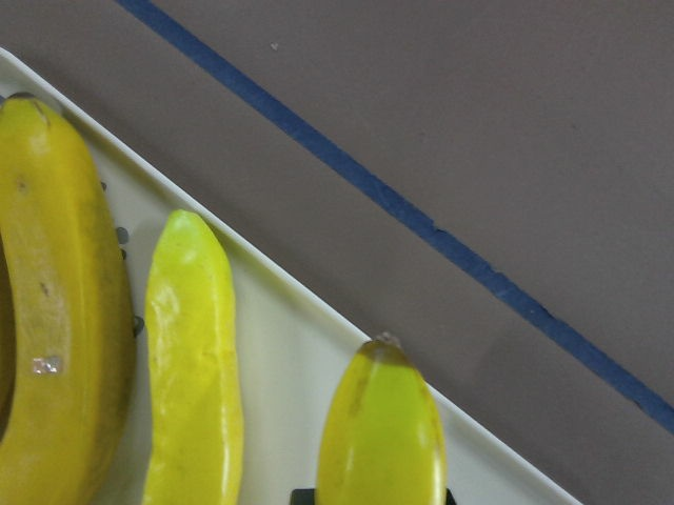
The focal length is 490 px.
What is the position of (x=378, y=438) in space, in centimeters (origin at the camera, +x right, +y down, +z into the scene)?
(1.0, 4.7, 12.5)

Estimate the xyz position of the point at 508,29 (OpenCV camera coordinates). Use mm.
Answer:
(79, -105, 228)

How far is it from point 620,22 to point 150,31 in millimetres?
219

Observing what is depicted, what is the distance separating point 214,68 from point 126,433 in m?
0.166

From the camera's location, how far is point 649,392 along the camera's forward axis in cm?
21.7

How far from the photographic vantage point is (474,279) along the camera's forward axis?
0.219 metres

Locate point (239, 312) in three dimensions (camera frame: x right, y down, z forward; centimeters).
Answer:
(-4.3, 2.5, 21.4)

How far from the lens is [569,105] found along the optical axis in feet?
0.741

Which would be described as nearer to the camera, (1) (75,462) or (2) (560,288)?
(1) (75,462)

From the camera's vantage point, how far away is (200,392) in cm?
18.2

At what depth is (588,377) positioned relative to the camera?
8.54 inches

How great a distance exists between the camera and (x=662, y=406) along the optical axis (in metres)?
0.217

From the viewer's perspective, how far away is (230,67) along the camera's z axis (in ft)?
0.730

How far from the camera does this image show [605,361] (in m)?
0.218

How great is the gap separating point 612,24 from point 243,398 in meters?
0.241

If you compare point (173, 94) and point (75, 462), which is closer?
point (75, 462)

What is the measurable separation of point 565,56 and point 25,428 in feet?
0.895

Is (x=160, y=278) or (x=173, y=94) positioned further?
(x=173, y=94)

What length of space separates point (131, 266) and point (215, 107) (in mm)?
80

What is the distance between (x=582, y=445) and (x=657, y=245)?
96 mm

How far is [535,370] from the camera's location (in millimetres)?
216
